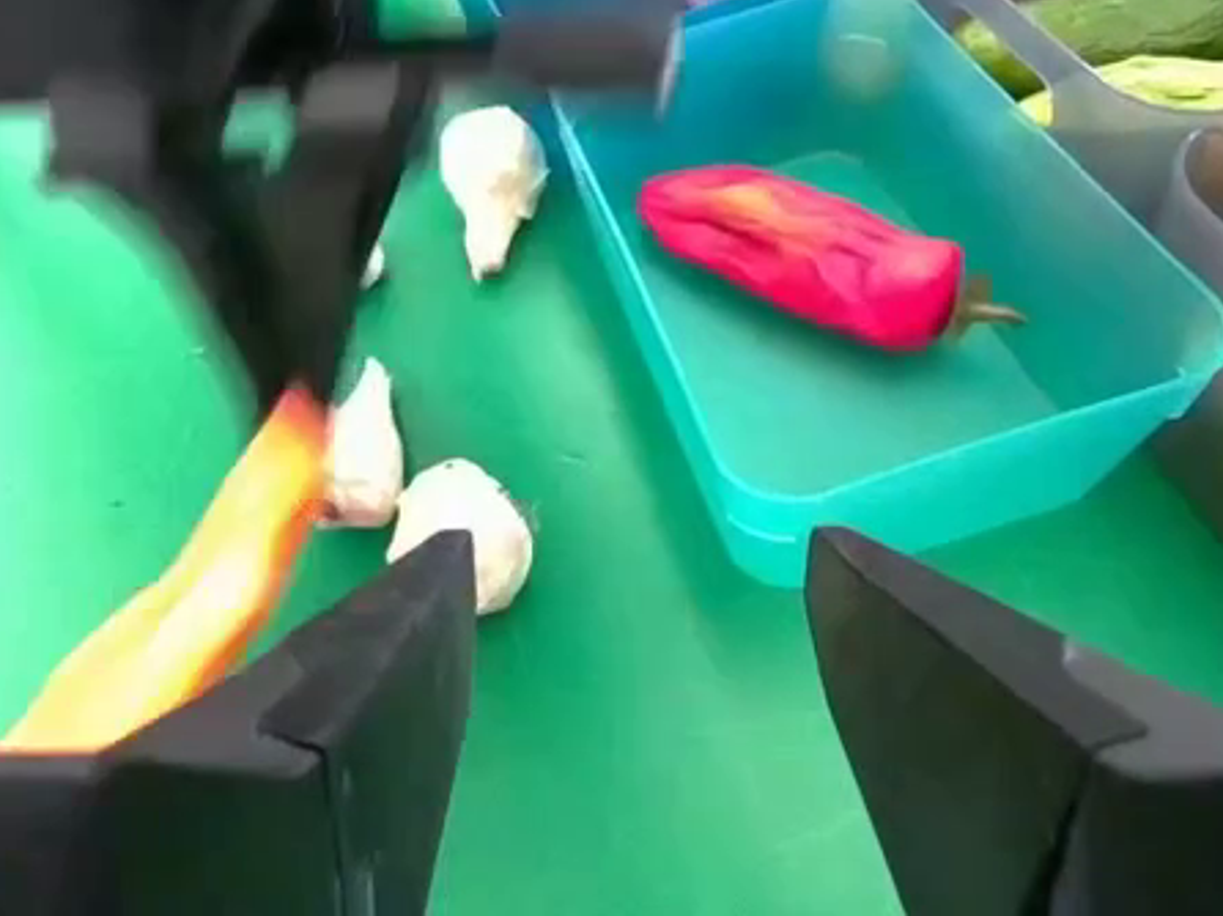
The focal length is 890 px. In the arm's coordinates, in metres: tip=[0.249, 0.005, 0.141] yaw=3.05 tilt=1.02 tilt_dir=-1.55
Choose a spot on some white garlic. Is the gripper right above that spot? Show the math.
White garlic: at (453, 500)
Spot straight below the gripper: (696, 841)
Error right in the image: about -0.058 m
Error up in the image: about 0.082 m
Image right, in the arm's axes = (cos(yaw), sin(yaw)) = (cos(3.05), sin(3.05)) = (-0.996, 0.091)
Image up, in the arm's axes = (-sin(yaw), cos(yaw)) = (-0.091, -0.996)
Move = error right * image right + error up * image up = -0.058 * (-0.996, 0.091) + 0.082 * (-0.091, -0.996) = (0.050, -0.087) m
Target = tip + move = (0.249, 0.005) + (0.050, -0.087) = (0.299, -0.082) m
Length of the move = sqrt(0.050^2 + (-0.087)^2) = 0.100 m
Lined up (within 0.02 m)? 0.100 >= 0.02, so no
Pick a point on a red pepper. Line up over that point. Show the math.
Red pepper: at (862, 275)
Spot straight below the gripper: (696, 841)
Error right in the image: about 0.066 m
Error up in the image: about 0.154 m
Image right, in the arm's axes = (cos(yaw), sin(yaw)) = (cos(3.05), sin(3.05)) = (-0.996, 0.091)
Image up, in the arm's axes = (-sin(yaw), cos(yaw)) = (-0.091, -0.996)
Move = error right * image right + error up * image up = 0.066 * (-0.996, 0.091) + 0.154 * (-0.091, -0.996) = (-0.080, -0.147) m
Target = tip + move = (0.249, 0.005) + (-0.080, -0.147) = (0.169, -0.142) m
Length of the move = sqrt((-0.080)^2 + (-0.147)^2) = 0.167 m
Lined up before moving (within 0.02 m)? 0.167 >= 0.02, so no
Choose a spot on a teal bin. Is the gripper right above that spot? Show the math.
Teal bin: at (813, 102)
Spot straight below the gripper: (696, 841)
Error right in the image: about 0.068 m
Error up in the image: about 0.249 m
Image right, in the arm's axes = (cos(yaw), sin(yaw)) = (cos(3.05), sin(3.05)) = (-0.996, 0.091)
Image up, in the arm's axes = (-sin(yaw), cos(yaw)) = (-0.091, -0.996)
Move = error right * image right + error up * image up = 0.068 * (-0.996, 0.091) + 0.249 * (-0.091, -0.996) = (-0.090, -0.242) m
Target = tip + move = (0.249, 0.005) + (-0.090, -0.242) = (0.159, -0.237) m
Length of the move = sqrt((-0.090)^2 + (-0.242)^2) = 0.258 m
Lined up (within 0.02 m)? 0.258 >= 0.02, so no
